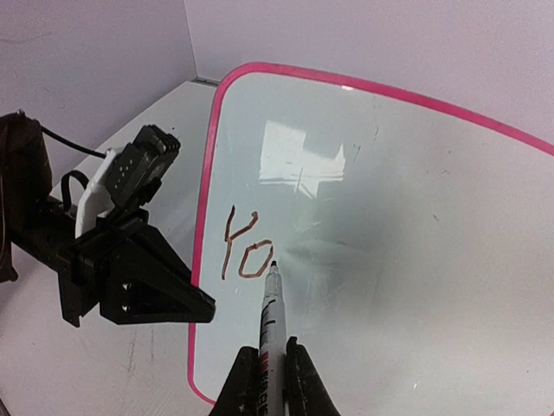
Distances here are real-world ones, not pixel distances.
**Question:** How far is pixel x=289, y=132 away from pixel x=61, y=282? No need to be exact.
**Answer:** Best guess: 17 centimeters.

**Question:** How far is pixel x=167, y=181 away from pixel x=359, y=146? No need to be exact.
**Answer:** Best guess: 38 centimeters.

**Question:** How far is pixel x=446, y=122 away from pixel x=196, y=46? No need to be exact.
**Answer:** Best guess: 71 centimeters.

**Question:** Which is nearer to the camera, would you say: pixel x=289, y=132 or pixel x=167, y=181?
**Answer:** Closer: pixel x=289, y=132

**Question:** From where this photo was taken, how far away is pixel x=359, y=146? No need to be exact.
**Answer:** About 14 centimeters.

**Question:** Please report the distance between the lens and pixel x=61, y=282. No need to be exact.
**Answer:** Roughly 16 centimeters.

